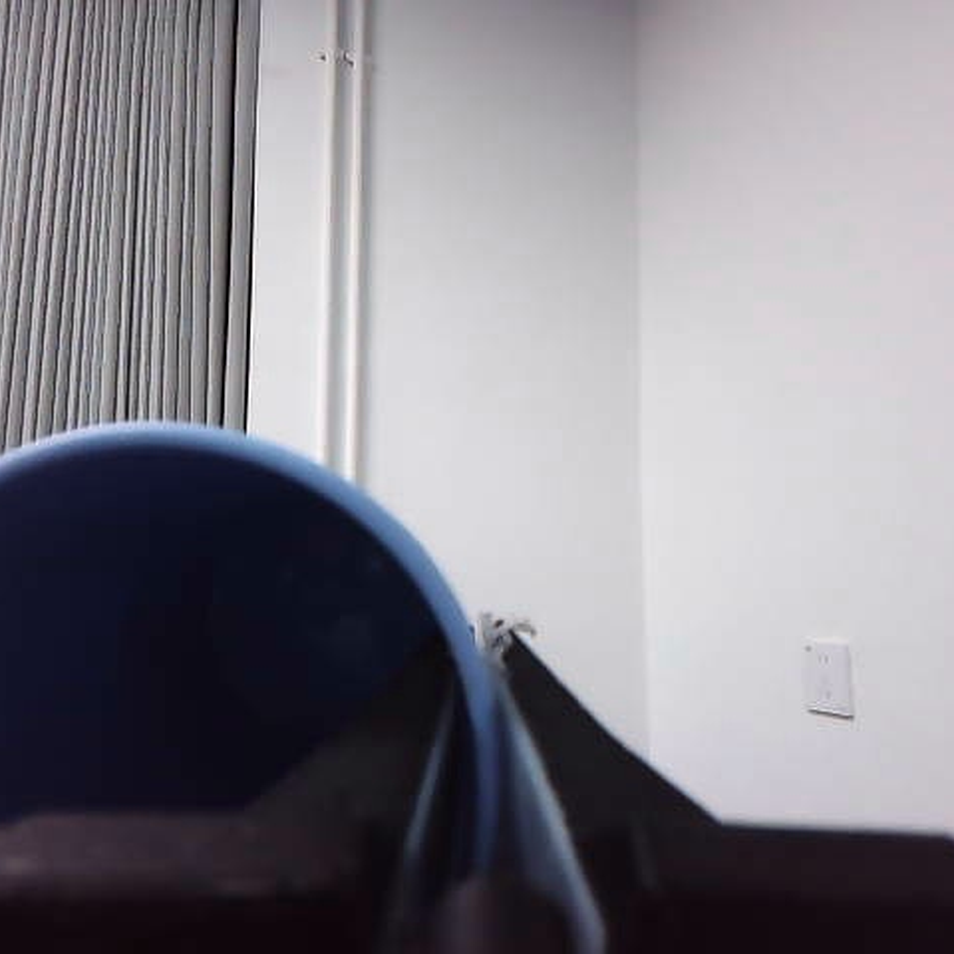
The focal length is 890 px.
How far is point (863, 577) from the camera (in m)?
1.191
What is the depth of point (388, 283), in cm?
158.0
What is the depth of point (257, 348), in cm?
154.3
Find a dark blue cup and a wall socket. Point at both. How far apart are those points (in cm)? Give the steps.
Dark blue cup: at (132, 658), depth ≈ 16.4 cm
Wall socket: at (829, 678), depth ≈ 123.3 cm
Difference across the image ≈ 59.3 cm
Depth difference = 123.3 − 16.4 = 106.9 cm
Total distance = √(difference across the image² + depth difference²) = √(59.3² + 106.9²) = 122.2 cm
